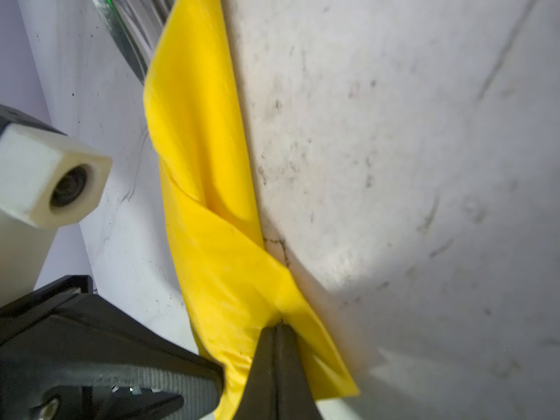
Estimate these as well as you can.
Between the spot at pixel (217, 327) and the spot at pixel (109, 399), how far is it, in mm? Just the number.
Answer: 77
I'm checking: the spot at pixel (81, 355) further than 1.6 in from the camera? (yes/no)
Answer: Yes.
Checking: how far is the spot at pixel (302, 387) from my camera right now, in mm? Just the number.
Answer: 65
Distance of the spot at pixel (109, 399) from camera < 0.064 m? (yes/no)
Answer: No.
